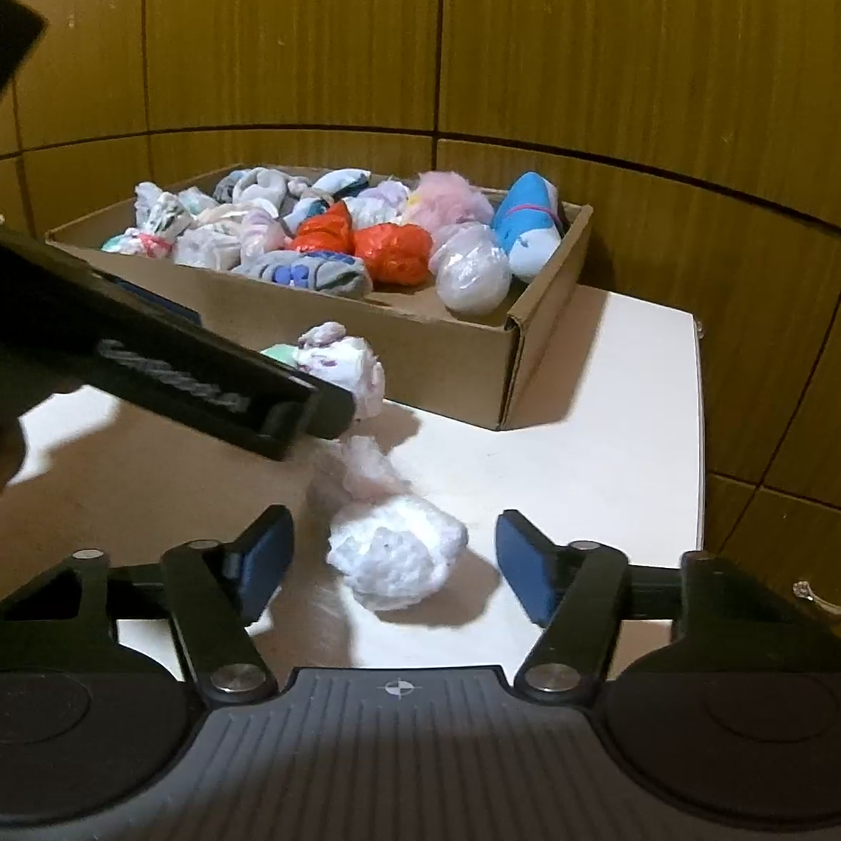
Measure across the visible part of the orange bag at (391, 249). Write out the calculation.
True size ≈ 3.5 cm
Endpoints: (390, 284), (393, 223)
Size in the image = sqrt((393 - 390)^2 + (284 - 223)^2) = 61 px
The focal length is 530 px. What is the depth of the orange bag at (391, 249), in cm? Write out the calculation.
Depth = focal length * true size / size in the image = 530 * 3.5 / 61 = 30.4 cm
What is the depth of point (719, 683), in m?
0.050
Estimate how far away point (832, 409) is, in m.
0.333
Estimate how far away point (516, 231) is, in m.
0.297
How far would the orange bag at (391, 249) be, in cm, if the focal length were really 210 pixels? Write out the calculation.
Depth = focal length * true size / size in the image = 210 * 3.5 / 61 = 12.0 cm
